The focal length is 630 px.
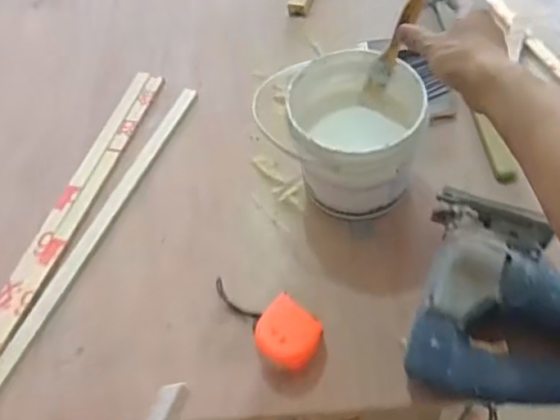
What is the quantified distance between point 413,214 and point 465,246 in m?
0.14

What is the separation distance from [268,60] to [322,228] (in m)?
0.30

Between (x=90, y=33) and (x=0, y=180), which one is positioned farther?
(x=90, y=33)

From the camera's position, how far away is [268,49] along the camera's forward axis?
94.4 centimetres

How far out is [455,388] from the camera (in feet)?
2.00

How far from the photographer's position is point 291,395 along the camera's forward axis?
668 millimetres

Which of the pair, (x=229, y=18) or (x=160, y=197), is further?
(x=229, y=18)

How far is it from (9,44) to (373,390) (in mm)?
785

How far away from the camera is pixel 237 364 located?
67.7 cm

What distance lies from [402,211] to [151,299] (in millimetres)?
312

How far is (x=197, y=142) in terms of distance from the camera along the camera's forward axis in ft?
2.77

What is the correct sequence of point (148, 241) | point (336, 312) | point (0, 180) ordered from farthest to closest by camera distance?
point (0, 180), point (148, 241), point (336, 312)

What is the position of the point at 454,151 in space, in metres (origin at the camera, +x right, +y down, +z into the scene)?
(0.230, -0.076, 0.809)

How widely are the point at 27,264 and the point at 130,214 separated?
5.07 inches

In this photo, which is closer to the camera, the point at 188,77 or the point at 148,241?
the point at 148,241

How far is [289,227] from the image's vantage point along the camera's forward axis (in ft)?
2.49

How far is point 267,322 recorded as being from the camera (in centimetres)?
65.6

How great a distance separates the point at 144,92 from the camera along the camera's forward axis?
0.91 m

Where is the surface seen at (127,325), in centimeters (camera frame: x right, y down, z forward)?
(-16.9, 12.8, 72.7)

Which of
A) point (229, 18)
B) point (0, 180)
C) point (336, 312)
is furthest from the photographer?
point (229, 18)

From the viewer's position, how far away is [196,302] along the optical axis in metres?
0.72

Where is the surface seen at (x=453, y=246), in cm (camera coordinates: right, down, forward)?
(18.1, 3.7, 64.4)

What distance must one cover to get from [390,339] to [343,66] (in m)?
0.32
